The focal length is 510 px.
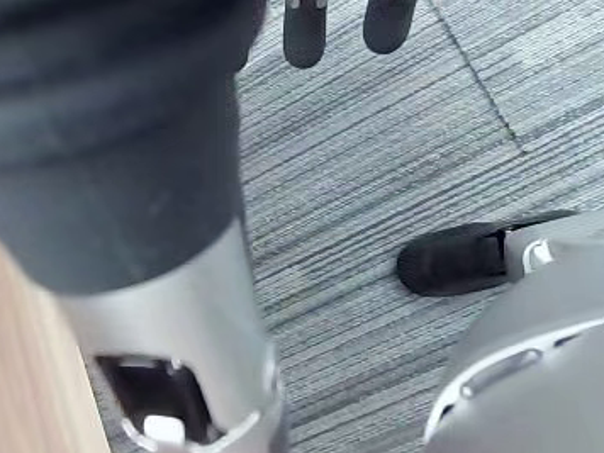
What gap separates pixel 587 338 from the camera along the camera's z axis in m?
0.167

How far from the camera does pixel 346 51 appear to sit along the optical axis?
0.623 metres

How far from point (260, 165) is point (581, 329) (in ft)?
1.613

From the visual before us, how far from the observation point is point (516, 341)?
7.53 inches

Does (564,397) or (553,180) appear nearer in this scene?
(564,397)

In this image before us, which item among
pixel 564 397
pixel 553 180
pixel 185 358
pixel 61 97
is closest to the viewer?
pixel 61 97

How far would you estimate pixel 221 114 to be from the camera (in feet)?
0.203

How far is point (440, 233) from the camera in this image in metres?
0.577

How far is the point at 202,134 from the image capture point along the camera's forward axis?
0.060 m

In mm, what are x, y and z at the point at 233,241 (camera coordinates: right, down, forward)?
(-10, 2, 72)

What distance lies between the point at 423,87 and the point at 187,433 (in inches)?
22.81

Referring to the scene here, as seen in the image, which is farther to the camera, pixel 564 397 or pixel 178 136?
pixel 564 397

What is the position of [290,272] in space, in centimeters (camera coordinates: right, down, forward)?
(-1.5, 5.3, 61.8)

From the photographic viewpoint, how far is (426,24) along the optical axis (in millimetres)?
607

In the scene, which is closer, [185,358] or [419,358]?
[185,358]

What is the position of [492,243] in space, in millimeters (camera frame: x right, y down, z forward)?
(183, 14, 533)

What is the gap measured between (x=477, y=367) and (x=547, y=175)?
44.0 cm

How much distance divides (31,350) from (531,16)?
690 mm

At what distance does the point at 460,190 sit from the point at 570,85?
158 mm

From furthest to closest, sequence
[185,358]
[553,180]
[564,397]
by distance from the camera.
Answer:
[553,180], [564,397], [185,358]

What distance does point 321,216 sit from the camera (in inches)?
24.24

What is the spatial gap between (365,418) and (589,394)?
47.7 cm

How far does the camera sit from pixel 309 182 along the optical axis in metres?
0.621
